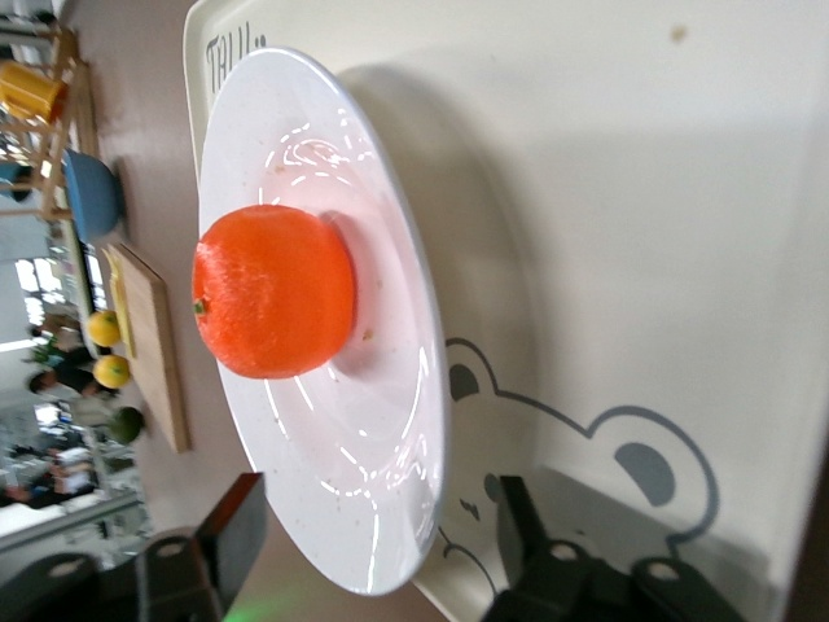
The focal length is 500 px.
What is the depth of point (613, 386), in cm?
12.9
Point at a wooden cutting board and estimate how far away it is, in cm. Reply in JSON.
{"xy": [153, 368], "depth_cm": 67.7}
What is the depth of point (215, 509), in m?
0.13
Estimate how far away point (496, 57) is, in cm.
13.9
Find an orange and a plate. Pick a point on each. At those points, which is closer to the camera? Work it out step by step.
Orange: pixel (272, 264), depth ~ 18.7 cm
Plate: pixel (343, 437), depth ~ 24.3 cm
Compare the depths: 18.7 < 24.3
Answer: orange
